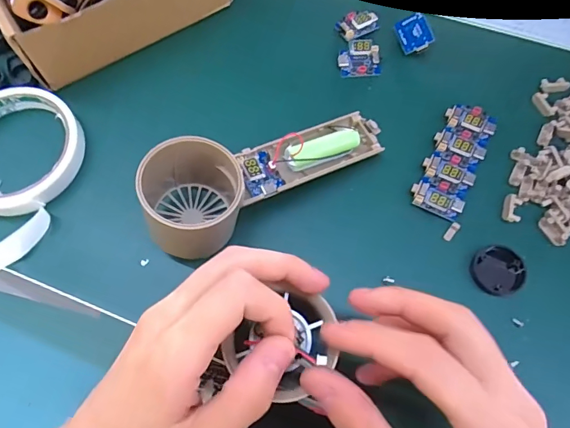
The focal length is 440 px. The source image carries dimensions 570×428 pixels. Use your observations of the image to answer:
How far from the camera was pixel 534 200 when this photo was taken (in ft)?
0.961

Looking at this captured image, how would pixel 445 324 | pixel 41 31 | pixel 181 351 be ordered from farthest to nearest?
pixel 41 31 → pixel 445 324 → pixel 181 351

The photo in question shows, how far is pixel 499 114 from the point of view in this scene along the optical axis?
314mm

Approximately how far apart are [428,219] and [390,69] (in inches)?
4.75

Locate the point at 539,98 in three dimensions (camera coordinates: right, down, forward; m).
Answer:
(0.179, -0.081, 0.319)

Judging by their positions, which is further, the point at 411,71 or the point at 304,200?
the point at 411,71

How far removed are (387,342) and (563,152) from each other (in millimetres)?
208

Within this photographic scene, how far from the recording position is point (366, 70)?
0.329 meters

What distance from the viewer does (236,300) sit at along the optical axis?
18.1 centimetres

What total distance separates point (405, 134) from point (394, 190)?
46 millimetres

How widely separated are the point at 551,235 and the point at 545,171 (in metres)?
0.043

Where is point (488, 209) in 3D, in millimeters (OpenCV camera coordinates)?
(132, -3, 291)

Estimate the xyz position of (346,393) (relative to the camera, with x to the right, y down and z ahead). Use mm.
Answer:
(26, 78, 192)

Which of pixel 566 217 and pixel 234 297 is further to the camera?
pixel 566 217

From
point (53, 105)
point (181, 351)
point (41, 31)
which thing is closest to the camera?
point (181, 351)

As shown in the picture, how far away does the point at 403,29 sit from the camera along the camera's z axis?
33.5cm

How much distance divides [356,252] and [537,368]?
0.120 metres

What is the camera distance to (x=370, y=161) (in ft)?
0.982

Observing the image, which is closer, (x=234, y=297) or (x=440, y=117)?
(x=234, y=297)

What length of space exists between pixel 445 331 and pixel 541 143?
182 millimetres

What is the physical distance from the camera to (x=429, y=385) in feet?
0.573

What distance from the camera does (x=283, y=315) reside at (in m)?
0.197

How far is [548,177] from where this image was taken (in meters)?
0.294
